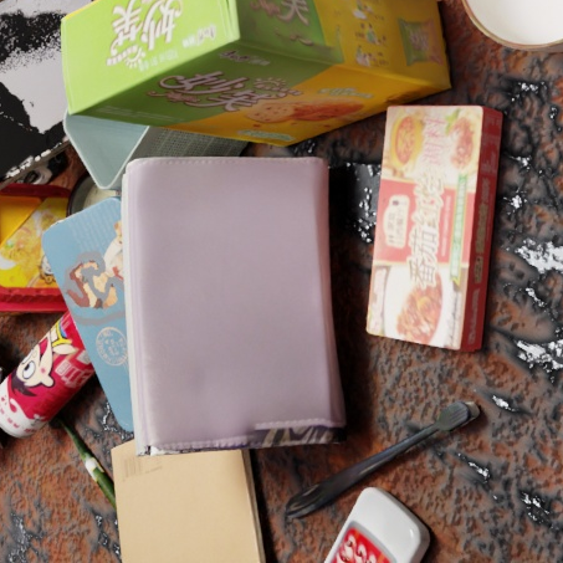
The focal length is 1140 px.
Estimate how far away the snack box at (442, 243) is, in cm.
73.4
